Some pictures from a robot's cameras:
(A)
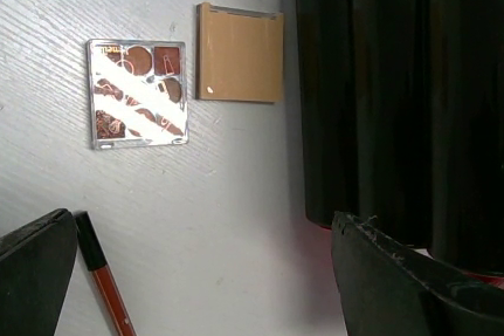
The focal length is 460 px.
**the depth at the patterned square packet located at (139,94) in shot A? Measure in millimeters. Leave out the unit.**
312

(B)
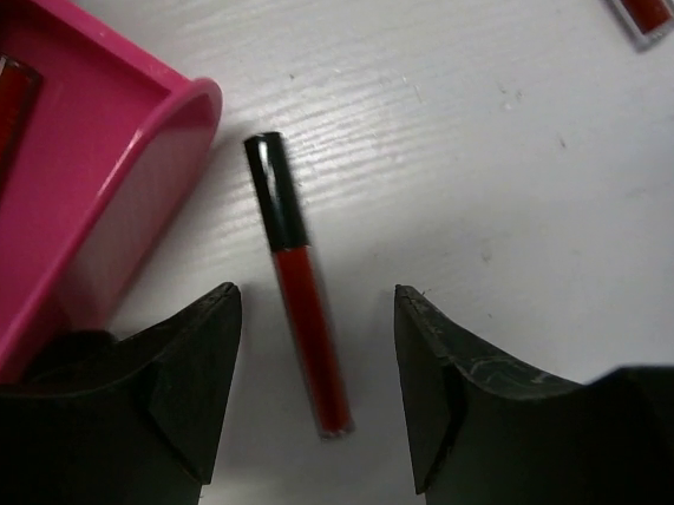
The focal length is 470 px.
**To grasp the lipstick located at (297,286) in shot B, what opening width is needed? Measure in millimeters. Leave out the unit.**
12

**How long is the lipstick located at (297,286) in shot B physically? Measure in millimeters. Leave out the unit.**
105

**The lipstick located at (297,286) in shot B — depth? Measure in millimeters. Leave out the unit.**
153

